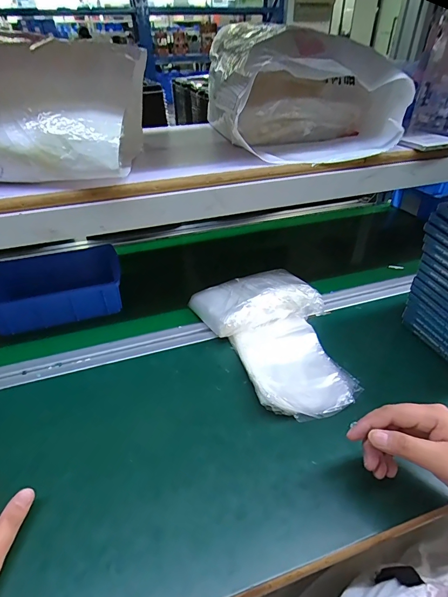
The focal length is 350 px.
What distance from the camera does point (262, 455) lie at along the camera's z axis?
0.382 m

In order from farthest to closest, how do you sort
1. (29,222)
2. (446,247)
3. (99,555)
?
(446,247), (29,222), (99,555)

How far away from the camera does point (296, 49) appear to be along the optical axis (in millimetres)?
444

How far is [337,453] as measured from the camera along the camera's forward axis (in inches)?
15.00

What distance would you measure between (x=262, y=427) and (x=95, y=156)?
349mm

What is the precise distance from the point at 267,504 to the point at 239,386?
0.486 feet

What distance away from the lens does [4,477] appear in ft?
1.175

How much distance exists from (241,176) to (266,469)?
33.6 cm

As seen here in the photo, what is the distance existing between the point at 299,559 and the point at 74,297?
440 millimetres

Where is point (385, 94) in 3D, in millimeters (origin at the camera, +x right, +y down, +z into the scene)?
(208, -262, 450)

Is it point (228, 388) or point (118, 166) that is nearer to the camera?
point (118, 166)

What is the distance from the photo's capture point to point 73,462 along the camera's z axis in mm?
373

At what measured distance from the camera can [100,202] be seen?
39.3 centimetres

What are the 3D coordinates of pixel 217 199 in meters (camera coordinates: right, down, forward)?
(-0.008, -0.124, 0.440)

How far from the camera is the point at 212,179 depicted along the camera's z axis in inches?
16.53

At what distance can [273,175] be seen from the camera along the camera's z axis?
445 millimetres

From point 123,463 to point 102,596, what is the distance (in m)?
0.110

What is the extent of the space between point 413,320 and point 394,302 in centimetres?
7.5

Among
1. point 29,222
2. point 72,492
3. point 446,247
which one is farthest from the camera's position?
point 446,247

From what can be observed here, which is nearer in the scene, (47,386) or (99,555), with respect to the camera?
(99,555)

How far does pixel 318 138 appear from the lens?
1.758 feet

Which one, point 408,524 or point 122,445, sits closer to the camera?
point 408,524

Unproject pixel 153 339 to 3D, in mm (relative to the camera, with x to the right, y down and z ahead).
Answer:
(-107, 61, 528)
